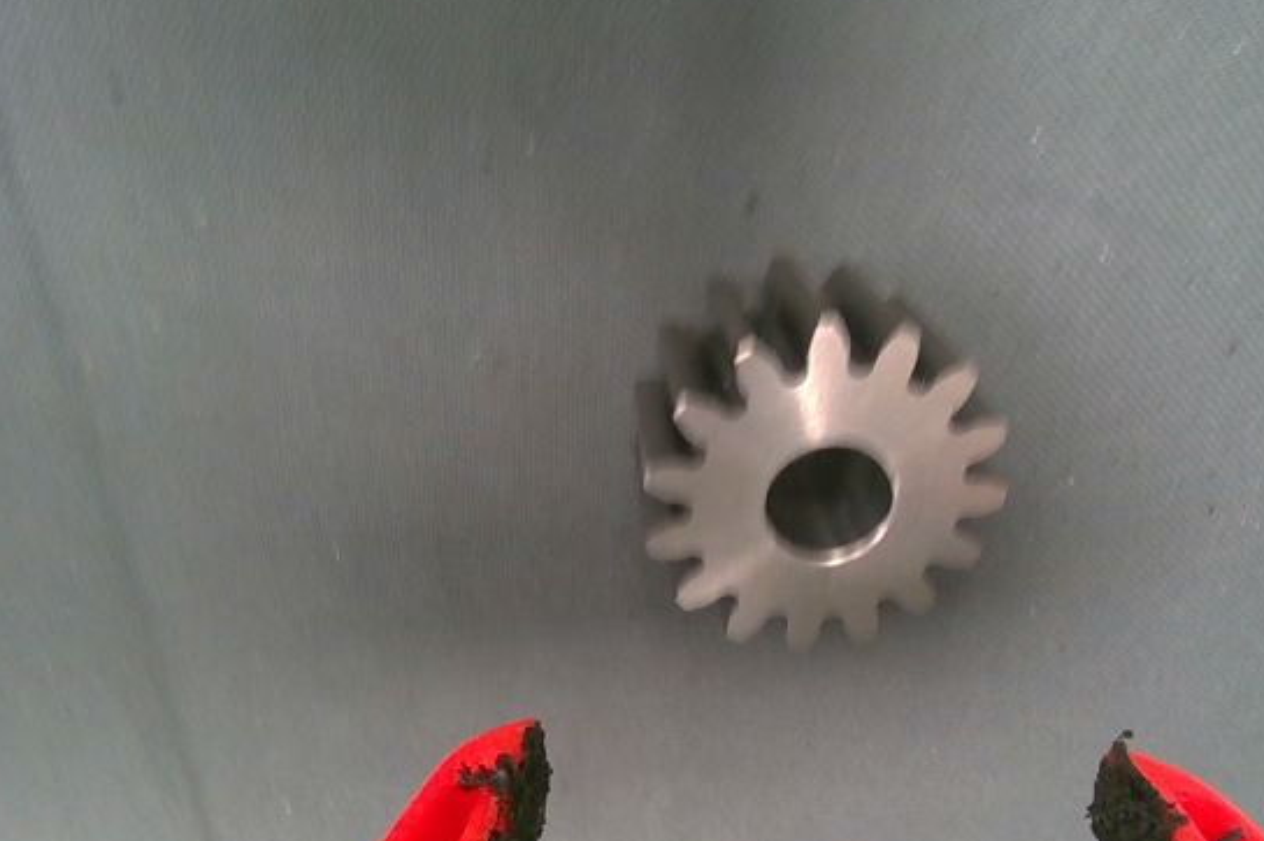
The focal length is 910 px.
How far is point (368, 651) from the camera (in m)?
0.139
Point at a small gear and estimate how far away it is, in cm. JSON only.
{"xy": [851, 507], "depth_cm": 11.5}
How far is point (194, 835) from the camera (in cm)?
15.4
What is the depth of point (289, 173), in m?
0.102
